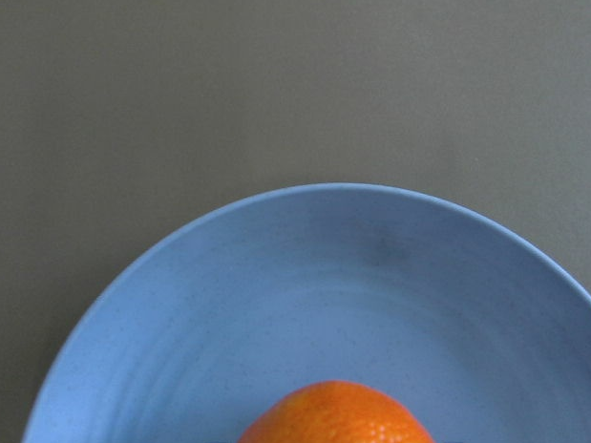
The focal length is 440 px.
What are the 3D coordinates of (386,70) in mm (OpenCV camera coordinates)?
(42, -70, 203)

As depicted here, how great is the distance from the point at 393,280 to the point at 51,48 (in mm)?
192

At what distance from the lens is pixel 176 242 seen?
0.163 meters

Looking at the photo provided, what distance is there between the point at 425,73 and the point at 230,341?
0.147 meters

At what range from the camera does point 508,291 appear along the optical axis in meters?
0.170

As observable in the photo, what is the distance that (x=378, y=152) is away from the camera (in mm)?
196

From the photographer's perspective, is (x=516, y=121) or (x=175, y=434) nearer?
(x=175, y=434)

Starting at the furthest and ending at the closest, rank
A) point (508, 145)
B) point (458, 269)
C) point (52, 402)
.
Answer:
point (508, 145), point (458, 269), point (52, 402)

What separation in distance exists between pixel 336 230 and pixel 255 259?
34 millimetres

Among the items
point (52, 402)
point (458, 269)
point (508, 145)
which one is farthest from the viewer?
point (508, 145)

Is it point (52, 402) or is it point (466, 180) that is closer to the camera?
point (52, 402)

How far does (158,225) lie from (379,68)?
12.3 centimetres

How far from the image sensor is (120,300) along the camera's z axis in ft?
0.534

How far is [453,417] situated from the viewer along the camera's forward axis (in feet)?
0.571

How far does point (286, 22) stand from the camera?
0.684 ft

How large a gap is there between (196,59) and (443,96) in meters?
0.116

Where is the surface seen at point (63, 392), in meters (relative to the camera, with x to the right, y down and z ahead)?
(-0.082, 0.061, 0.156)

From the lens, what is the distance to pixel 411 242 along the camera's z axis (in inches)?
6.88

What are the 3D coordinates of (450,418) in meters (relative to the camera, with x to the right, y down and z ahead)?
(0.061, 0.078, 0.174)

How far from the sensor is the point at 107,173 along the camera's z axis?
19.9cm

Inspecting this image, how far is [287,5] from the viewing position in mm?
210

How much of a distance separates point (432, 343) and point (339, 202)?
0.225 feet

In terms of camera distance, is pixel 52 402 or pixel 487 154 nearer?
pixel 52 402
